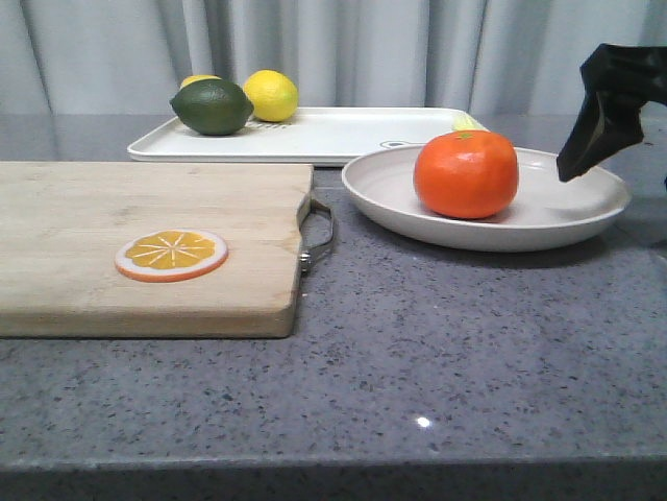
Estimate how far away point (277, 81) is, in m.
0.65
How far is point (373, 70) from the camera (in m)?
0.76
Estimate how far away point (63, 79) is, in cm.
75.0
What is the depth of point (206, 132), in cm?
58.9
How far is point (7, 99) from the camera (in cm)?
73.8
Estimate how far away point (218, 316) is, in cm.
23.0
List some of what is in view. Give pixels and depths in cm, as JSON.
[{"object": "green lime", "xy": [208, 106], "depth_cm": 57.4}]
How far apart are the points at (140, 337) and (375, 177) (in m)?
0.25
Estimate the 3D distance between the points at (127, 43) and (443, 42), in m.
0.45
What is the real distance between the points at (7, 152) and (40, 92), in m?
0.10
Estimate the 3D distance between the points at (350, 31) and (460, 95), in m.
0.20
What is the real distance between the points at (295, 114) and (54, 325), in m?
0.54
